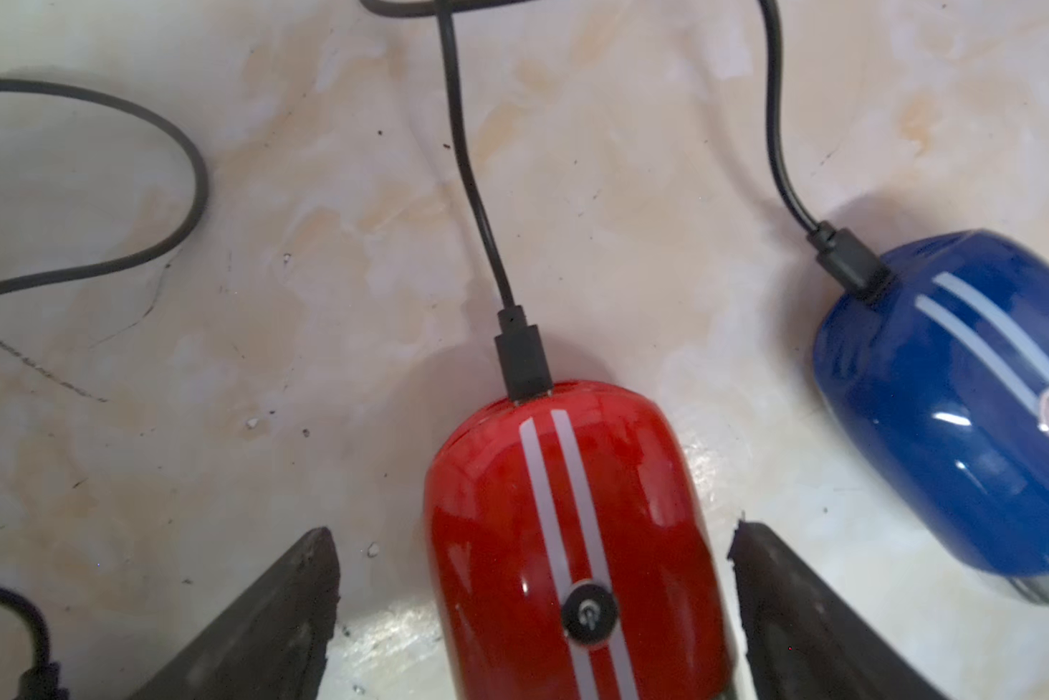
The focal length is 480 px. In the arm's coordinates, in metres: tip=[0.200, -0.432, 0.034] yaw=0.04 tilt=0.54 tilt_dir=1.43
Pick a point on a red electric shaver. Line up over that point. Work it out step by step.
Red electric shaver: at (572, 544)
Spot straight below the gripper: (527, 562)
Offset right in the image ~ 0.006 m
Offset up in the image ~ 0.010 m
Image right, in the arm's axes = (cos(yaw), sin(yaw)) = (cos(0.04), sin(0.04)) = (0.999, 0.040)
Image up, in the arm's axes = (-sin(yaw), cos(yaw)) = (-0.040, 0.999)
Move = offset right * image right + offset up * image up = 0.006 * (0.999, 0.040) + 0.010 * (-0.040, 0.999) = (0.006, 0.010) m
New position = tip + move = (0.200, -0.432) + (0.006, 0.010) = (0.206, -0.422) m
Length of the move = sqrt(0.006**2 + 0.010**2) = 0.012 m
Lined up before the move (within 0.02 m)? 0.012 < 0.02, so yes
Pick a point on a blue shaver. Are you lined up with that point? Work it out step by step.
Blue shaver: at (997, 419)
Spot straight below the gripper: (527, 562)
Offset right in the image ~ 0.093 m
Offset up in the image ~ 0.026 m
Image right, in the arm's axes = (cos(yaw), sin(yaw)) = (cos(0.04), sin(0.04)) = (0.999, 0.040)
Image up, in the arm's axes = (-sin(yaw), cos(yaw)) = (-0.040, 0.999)
Move = offset right * image right + offset up * image up = 0.093 * (0.999, 0.040) + 0.026 * (-0.040, 0.999) = (0.092, 0.030) m
New position = tip + move = (0.200, -0.432) + (0.092, 0.030) = (0.292, -0.402) m
Length of the move = sqrt(0.092**2 + 0.030**2) = 0.097 m
Lined up (within 0.02 m)? 0.097 >= 0.02, so no
